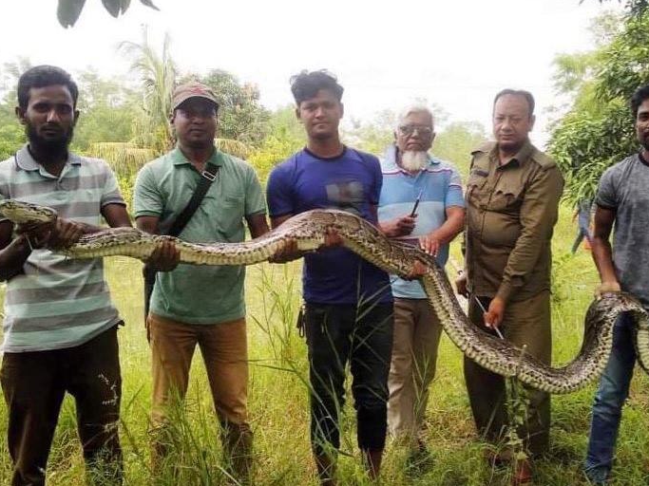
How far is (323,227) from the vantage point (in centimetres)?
293

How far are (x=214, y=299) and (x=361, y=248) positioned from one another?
916mm

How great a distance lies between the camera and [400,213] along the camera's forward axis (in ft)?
13.2

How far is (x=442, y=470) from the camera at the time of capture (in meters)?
3.37

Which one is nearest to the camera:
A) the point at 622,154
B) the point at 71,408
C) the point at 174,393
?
the point at 174,393

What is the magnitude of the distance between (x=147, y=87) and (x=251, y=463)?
2339cm

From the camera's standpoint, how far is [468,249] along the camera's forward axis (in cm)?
375

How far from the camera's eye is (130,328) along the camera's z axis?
8341mm

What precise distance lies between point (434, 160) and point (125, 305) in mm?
7807

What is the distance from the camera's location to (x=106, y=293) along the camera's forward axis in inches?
118

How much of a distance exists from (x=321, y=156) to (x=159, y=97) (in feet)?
70.3

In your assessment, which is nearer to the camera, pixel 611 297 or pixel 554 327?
pixel 611 297

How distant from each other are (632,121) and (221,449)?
4.95 metres

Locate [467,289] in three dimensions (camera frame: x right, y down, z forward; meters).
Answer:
(1.02, 0.33, 3.82)

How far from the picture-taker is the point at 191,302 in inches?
124

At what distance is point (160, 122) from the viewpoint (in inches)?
904

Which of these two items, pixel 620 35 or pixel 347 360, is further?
pixel 620 35

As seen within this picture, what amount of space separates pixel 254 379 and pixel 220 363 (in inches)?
70.1

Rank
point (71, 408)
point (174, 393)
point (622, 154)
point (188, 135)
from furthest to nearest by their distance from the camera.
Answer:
point (622, 154), point (71, 408), point (188, 135), point (174, 393)

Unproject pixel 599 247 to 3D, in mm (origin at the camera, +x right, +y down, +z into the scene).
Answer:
(1763, 27, 3432)

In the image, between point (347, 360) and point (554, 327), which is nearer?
point (347, 360)

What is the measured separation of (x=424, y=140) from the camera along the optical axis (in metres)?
4.02

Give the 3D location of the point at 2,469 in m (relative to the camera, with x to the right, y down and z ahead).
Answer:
(-2.07, 1.46, 3.56)
